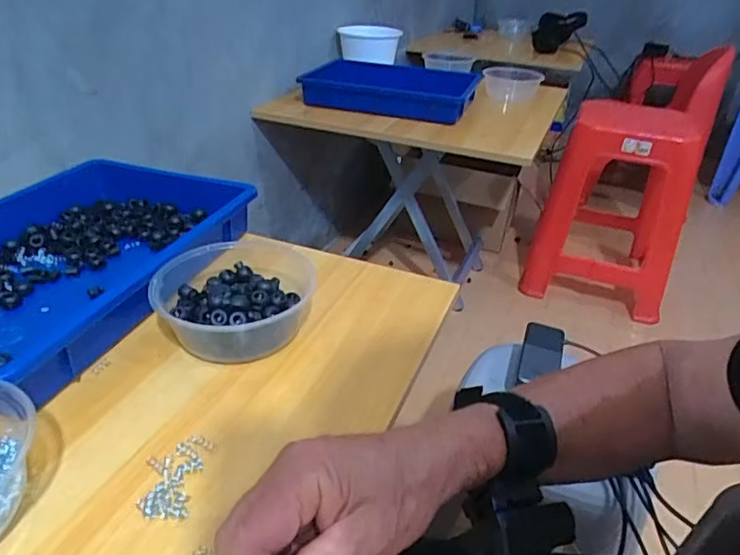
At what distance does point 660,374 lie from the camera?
1.120ft

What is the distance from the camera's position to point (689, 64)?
1.90 m

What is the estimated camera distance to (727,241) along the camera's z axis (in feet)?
6.31

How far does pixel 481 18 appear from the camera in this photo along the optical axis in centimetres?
200.7

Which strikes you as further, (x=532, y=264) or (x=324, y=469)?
(x=532, y=264)

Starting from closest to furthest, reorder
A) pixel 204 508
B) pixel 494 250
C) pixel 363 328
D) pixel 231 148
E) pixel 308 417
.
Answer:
pixel 204 508 < pixel 308 417 < pixel 363 328 < pixel 231 148 < pixel 494 250

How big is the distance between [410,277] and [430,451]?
35.1 cm

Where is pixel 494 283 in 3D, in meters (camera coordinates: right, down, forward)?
(0.345, 0.017, 1.501)

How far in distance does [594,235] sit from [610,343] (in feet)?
1.32

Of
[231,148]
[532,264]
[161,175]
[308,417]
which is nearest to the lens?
[308,417]

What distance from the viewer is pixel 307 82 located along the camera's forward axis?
1103 mm

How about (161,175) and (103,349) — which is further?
(161,175)

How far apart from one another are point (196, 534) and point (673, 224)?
127.6 cm

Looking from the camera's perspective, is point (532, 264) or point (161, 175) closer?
point (161, 175)

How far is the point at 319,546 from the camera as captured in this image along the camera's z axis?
0.759 ft

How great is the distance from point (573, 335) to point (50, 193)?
46.10 inches

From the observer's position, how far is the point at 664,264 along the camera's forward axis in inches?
51.92

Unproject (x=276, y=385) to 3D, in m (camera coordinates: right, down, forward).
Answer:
(-0.079, 0.091, 0.454)

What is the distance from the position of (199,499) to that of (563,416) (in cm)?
24.2

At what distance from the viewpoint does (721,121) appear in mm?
1964

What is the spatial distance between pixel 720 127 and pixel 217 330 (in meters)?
2.15

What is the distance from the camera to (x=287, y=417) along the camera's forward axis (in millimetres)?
428

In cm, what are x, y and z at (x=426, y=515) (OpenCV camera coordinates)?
(2.6, 11.1, 25.2)
